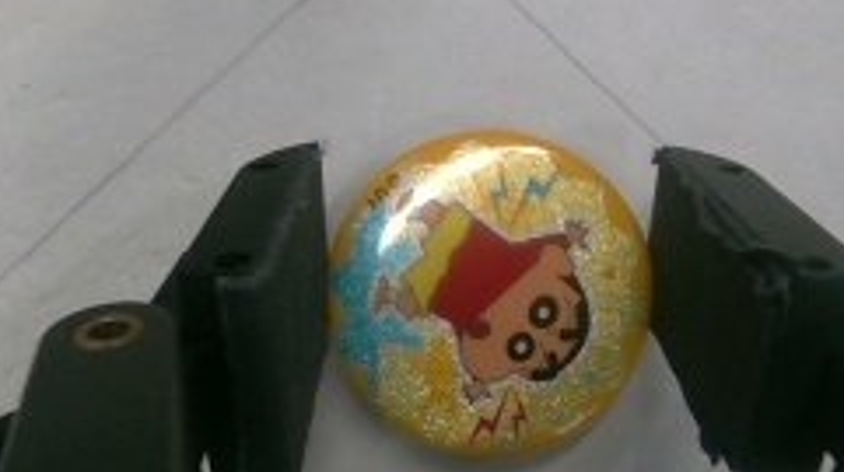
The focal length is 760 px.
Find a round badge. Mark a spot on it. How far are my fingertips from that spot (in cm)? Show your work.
Where the fingertips would meet: pixel (471, 247), depth ≈ 10.8 cm
Round badge: pixel (492, 253), depth ≈ 9.5 cm
Forward = object depth − fingertip depth = 9.5 − 10.8 = -1.3 cm
Right of the fingertips ≈ 0.2 cm
Down from the fingertips ≈ 0.1 cm
Straight-line distance = √(forward² + right² + down²) = √((-1.3)² + 0.2² + 0.1²) = 1.3 cm
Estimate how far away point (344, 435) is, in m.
0.110
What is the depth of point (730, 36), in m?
0.116
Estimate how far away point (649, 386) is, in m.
0.111
